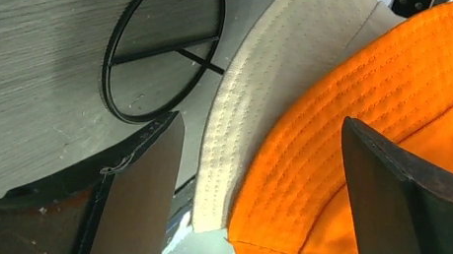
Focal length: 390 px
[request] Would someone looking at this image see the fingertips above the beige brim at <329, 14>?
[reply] No.
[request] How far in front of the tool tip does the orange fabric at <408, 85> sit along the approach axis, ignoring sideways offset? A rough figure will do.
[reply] Estimated 45 mm.
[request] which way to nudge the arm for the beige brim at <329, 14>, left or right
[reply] The answer is right.
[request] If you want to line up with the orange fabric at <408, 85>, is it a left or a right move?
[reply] Right, I think.
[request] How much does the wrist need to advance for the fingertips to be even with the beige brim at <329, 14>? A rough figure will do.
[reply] That'd be 79 mm.
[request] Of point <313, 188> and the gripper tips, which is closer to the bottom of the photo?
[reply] Point <313, 188> is nearer the bottom of the photo than the gripper tips.
